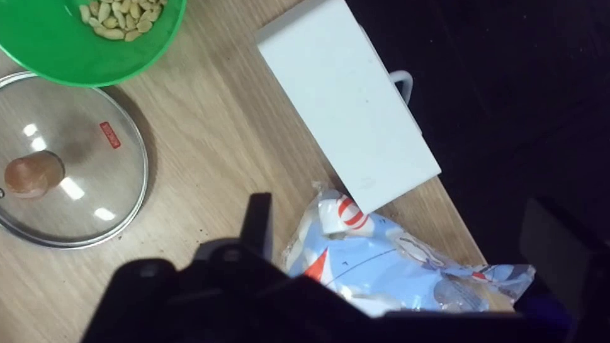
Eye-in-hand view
What's the camera's distance to the bag near (381, 264)? Answer in a sentence. -> The bag near (381, 264) sits about 39.4 cm away.
In this picture, how far from the camera is the surface at (197, 83)? Tell me briefly. -> Roughly 41.6 cm.
What's the as-the-crow-flies distance from the bag near (381, 264) to the surface at (197, 83)? Tell me briefly. -> Roughly 22.7 cm in a straight line.
Find the distance between the surface at (409, 49) and the camera. Tell me briefly. -> Approximately 116.0 cm.
Of the surface at (55, 148) and the surface at (366, 55), which one is farther from the camera? Tell me briefly. -> The surface at (55, 148), by depth.
